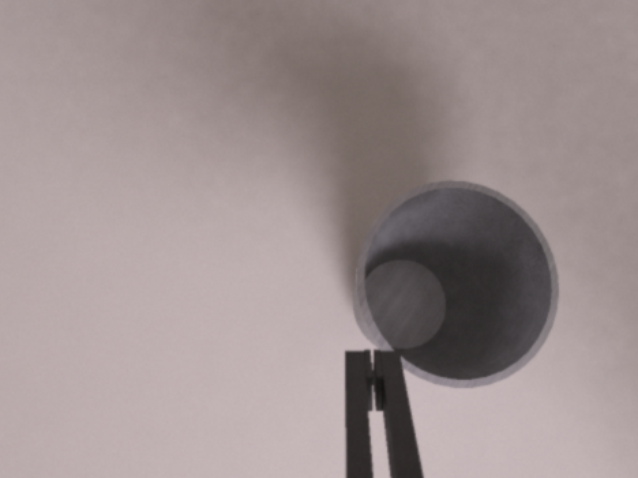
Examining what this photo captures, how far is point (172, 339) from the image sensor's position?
0.32m

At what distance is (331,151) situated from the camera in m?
0.35

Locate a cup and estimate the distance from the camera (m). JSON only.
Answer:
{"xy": [457, 283], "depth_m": 0.309}

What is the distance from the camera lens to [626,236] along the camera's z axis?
347mm

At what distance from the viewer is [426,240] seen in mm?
294

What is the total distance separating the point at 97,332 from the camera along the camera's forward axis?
317 millimetres

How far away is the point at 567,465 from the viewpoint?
31.8cm

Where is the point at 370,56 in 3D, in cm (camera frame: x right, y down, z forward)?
(3.3, -11.7, 36.0)

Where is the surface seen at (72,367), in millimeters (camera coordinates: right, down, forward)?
(-131, 68, 313)

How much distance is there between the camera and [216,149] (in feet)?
1.12

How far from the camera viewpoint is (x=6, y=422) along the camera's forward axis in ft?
1.00

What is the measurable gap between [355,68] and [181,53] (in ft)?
0.35
